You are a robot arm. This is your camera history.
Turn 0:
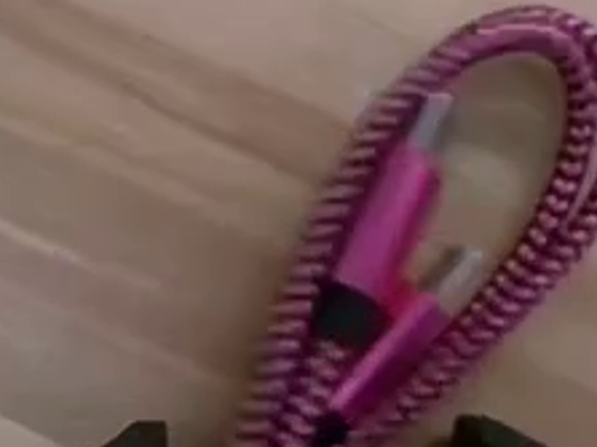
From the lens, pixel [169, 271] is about 11.9 cm away.
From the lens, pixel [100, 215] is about 11.9 cm away.
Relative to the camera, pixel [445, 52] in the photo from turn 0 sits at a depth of 11.1 cm.
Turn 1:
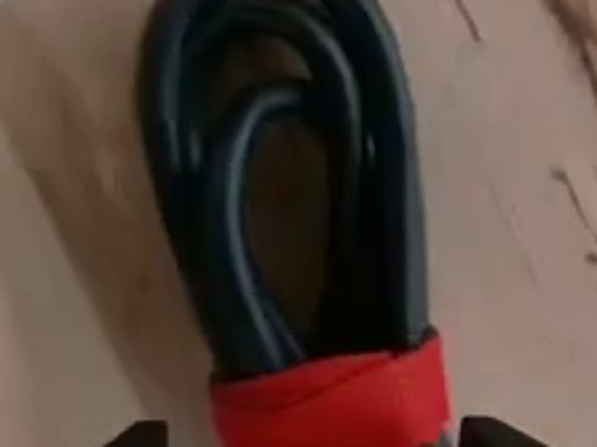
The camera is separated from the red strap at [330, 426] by 11.0 cm.
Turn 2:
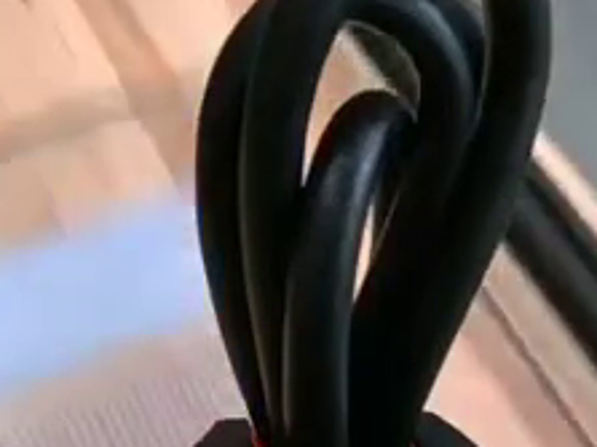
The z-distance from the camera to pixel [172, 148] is 30.6 cm.
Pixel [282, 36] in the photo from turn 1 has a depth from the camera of 11.6 cm.
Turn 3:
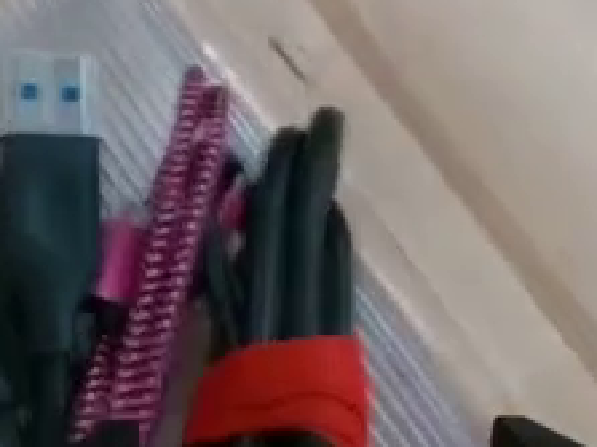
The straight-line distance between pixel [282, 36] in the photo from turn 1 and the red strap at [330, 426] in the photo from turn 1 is 5.1 cm.
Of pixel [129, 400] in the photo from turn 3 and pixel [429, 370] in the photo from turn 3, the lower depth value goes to pixel [129, 400] in the photo from turn 3.
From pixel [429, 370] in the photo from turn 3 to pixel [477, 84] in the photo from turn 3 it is 6.0 cm.
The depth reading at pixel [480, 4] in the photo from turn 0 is 12.2 cm.
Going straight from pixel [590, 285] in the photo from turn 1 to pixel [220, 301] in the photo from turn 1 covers 5.9 cm.
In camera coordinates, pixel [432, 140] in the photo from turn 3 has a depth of 17.6 cm.
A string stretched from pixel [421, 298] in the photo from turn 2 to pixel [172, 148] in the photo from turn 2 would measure 22.7 cm.
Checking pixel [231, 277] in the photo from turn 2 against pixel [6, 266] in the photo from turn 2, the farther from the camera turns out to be pixel [6, 266] in the photo from turn 2.
